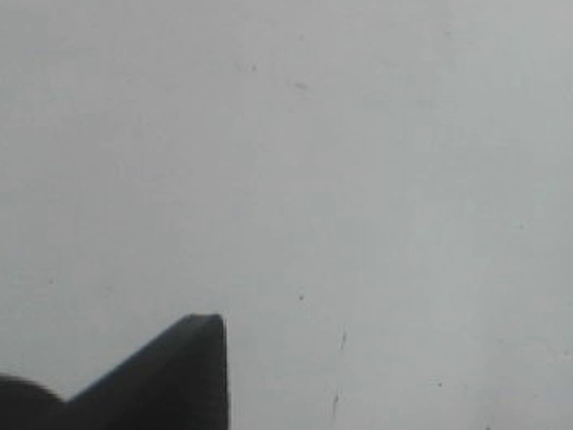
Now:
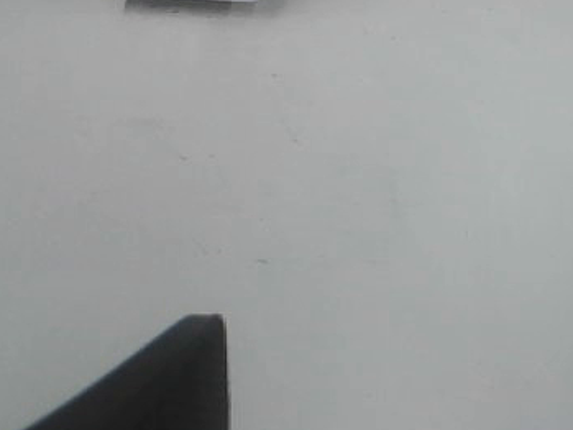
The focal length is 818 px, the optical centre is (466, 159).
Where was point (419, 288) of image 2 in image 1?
[466, 137]
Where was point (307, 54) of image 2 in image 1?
out of view
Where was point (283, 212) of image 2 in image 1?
[325, 32]
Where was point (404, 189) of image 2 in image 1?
[461, 21]
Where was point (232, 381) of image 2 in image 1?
[260, 214]
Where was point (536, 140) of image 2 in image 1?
out of view
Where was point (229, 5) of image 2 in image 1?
out of view
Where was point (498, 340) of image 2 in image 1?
[543, 206]
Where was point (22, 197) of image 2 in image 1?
out of view
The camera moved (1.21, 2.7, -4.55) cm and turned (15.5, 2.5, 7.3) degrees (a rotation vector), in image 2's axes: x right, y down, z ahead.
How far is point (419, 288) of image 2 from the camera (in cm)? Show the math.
Same point in image 1: (466, 137)
Lens distortion: small
Corrected for the turn = (466, 137) rotated by (-15.5, -2.5, -7.3) degrees = (441, 364)
Shift in y = 364 - 288 = 76 px
Pixels from centre = 364 - 159 = 205 px
Depth = (focal length × move down - pixels from centre × move ahead) / shift = (818 × 2.7 - 205 × (-4.55)) / 76 = (2208.6 - (-932.75)) / 76 = 3141.35 / 76 = 41.3 cm
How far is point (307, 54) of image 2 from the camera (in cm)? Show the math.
Same point in image 1: out of view, so can't triangulate
Estimated depth ≈ 50.5 cm
